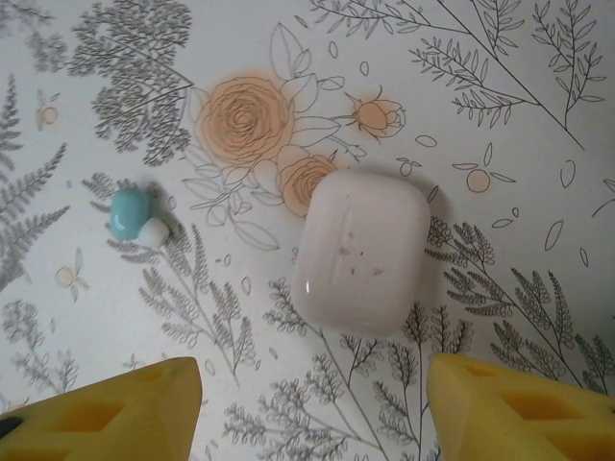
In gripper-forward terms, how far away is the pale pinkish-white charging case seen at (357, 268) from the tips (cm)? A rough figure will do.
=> 4
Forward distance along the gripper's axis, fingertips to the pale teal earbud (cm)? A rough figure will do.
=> 7
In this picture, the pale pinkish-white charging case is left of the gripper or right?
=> right
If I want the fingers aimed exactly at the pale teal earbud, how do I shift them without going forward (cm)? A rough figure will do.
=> left by 7; up by 1
